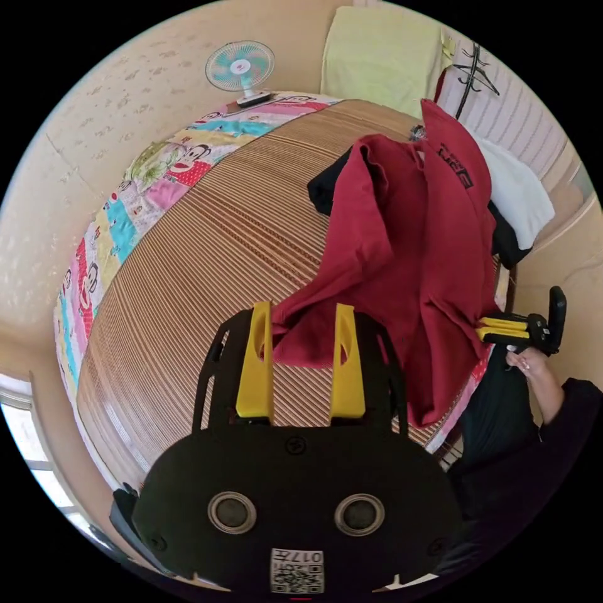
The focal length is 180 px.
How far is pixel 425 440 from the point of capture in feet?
0.638

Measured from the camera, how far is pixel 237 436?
47 mm

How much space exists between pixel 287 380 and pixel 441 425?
0.269 metres

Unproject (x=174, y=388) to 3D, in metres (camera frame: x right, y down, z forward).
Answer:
(-0.238, 0.146, 0.253)

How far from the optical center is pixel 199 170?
1.284 ft

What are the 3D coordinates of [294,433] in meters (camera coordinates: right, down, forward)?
(-0.003, 0.041, 0.049)

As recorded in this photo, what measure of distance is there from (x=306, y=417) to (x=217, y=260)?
312 millimetres

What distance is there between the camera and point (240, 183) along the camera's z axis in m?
0.352

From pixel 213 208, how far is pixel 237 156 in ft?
0.744

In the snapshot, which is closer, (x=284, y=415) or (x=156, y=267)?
(x=284, y=415)

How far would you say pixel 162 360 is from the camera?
0.267m

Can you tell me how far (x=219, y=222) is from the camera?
328 mm

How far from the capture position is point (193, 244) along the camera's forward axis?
12.71 inches

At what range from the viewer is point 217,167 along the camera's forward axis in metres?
0.382

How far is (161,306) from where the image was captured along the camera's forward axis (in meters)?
0.293

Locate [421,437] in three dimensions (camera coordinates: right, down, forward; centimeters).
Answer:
(18.6, 20.3, 19.7)

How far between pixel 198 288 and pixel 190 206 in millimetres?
247

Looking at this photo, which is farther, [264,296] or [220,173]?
[220,173]

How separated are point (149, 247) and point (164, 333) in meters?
0.248

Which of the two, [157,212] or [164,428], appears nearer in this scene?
[164,428]

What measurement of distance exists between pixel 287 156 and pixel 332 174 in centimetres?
23.7
